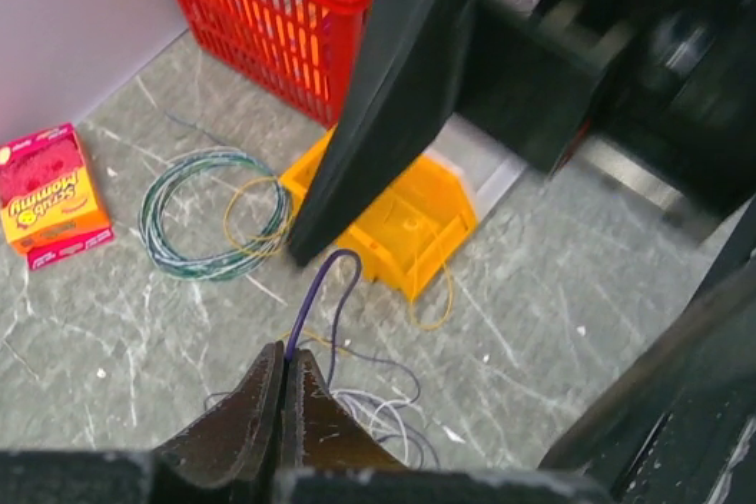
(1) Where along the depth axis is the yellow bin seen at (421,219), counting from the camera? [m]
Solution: 0.639
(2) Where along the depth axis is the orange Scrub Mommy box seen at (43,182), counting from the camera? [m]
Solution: 0.631
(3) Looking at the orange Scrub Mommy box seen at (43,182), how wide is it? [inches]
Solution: 4.0
